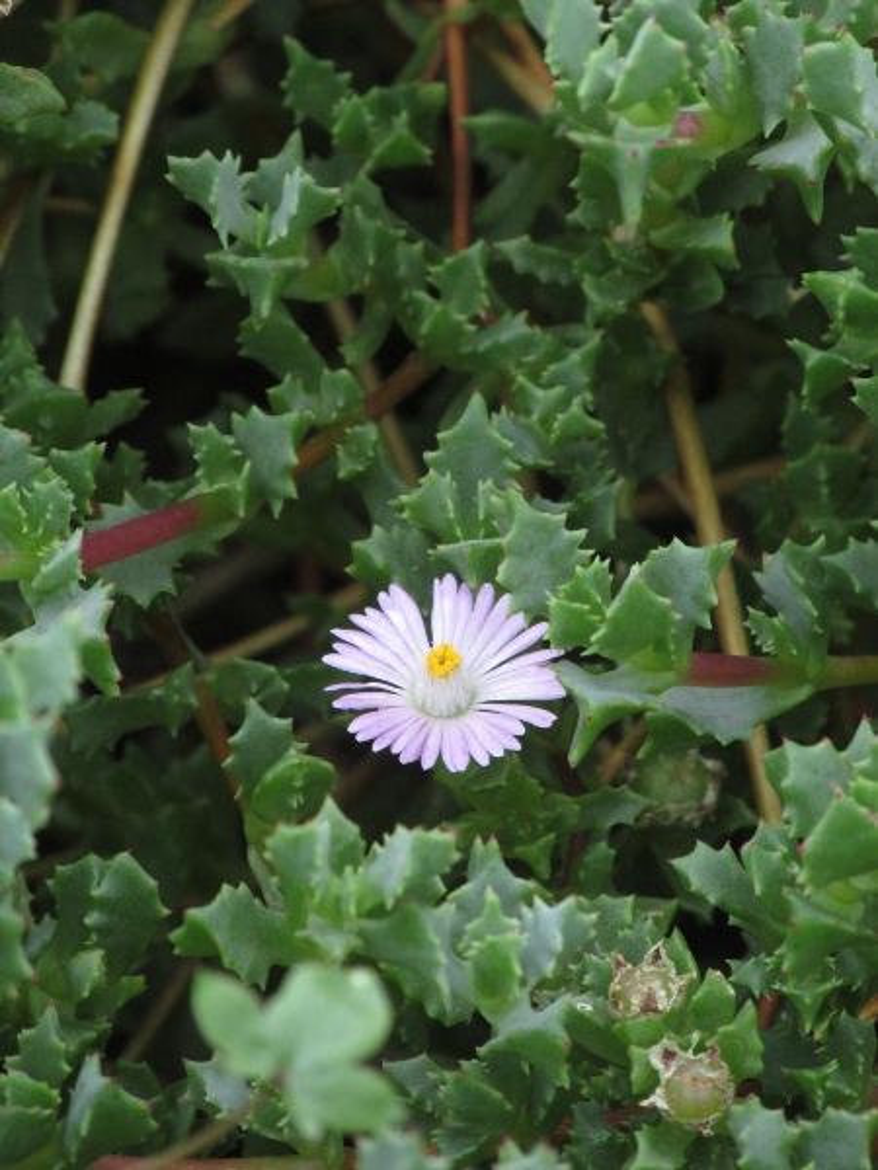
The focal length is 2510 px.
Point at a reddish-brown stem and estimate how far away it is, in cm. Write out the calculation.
Pixel: (219, 511)
Opposite edges: (82, 570), (434, 367)
Apparent size = sqrt((434 - 82)^2 + (570 - 367)^2) = 406 px
Physical size: about 3.6 cm
Depth = focal length * physical size / apparent size = 2510 * 3.6 / 406 = 22.3 cm
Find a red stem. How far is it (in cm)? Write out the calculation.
Pixel: (145, 533)
Opposite edges: (82, 556), (215, 507)
Apparent size = sqrt((215 - 82)^2 + (556 - 507)^2) = 142 px
Physical size: about 1.3 cm
Depth = focal length * physical size / apparent size = 2510 * 1.3 / 142 = 23.0 cm
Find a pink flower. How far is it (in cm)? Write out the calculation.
Pixel: (443, 675)
Opposite edges: (324, 662), (560, 685)
Apparent size = sqrt((560 - 324)^2 + (685 - 662)^2) = 237 px
Physical size: about 2.1 cm
Depth = focal length * physical size / apparent size = 2510 * 2.1 / 237 = 22.2 cm
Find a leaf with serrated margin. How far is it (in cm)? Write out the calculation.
Pixel: (718, 712)
Opposite edges: (646, 724), (812, 693)
Apparent size = sqrt((812 - 646)^2 + (724 - 693)^2) = 169 px
Physical size: about 1.4 cm
Depth = focal length * physical size / apparent size = 2510 * 1.4 / 169 = 20.8 cm
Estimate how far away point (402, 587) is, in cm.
22.4
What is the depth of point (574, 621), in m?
0.20
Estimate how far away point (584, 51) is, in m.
0.21
